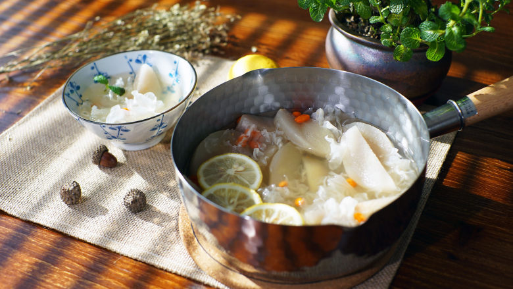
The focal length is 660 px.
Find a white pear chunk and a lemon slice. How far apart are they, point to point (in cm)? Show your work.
White pear chunk: at (364, 163), depth ≈ 52.5 cm
Lemon slice: at (230, 171), depth ≈ 52.5 cm
Difference across the image ≈ 10.6 cm
Depth difference = 52.5 - 52.5 = 0.0 cm
Distance = √(difference across the image² + depth difference²) = √(10.6² + 0.0²) = 10.6 cm
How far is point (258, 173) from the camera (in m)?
0.53
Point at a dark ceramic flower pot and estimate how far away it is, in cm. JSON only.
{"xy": [385, 64], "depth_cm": 60.3}
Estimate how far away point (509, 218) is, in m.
0.53
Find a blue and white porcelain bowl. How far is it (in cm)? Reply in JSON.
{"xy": [131, 66], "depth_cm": 66.8}
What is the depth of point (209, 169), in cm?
52.7
